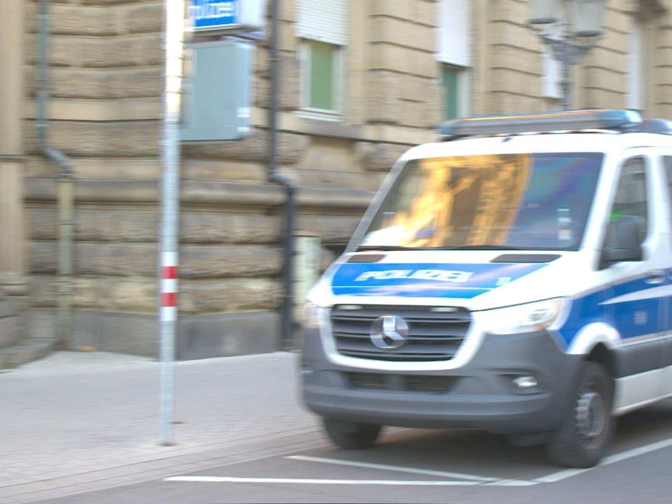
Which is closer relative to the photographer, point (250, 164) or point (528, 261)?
point (528, 261)

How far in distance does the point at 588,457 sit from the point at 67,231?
8.95m

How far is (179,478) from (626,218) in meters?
3.70

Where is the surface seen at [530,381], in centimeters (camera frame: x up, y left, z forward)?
(-78, -118, 877)

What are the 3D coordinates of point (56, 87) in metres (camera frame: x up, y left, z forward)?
(1.87, 3.20, 16.42)

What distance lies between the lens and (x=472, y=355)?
886 centimetres

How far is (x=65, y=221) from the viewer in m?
16.6

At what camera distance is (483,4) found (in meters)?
22.7

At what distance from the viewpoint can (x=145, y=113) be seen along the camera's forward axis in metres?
16.5

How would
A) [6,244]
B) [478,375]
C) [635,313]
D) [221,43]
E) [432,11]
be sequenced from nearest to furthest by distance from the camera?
[478,375] → [635,313] → [6,244] → [221,43] → [432,11]

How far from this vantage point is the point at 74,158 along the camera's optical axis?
1644 cm

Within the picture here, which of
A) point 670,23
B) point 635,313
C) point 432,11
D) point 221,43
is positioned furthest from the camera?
point 670,23

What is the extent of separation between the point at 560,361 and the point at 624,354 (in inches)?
32.9

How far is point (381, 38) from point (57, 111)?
17.0 ft

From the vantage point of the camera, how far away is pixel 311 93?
1792cm

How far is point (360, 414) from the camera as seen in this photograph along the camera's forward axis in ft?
30.1

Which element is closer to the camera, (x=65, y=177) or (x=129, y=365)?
(x=129, y=365)

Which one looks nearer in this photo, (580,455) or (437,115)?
(580,455)

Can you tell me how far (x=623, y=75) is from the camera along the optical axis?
2592 cm

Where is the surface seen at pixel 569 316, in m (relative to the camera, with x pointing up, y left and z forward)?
(-0.40, -1.46, 9.05)

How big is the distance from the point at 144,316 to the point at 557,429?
820 cm

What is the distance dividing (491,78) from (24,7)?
28.7 ft

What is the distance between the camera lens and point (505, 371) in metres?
8.74
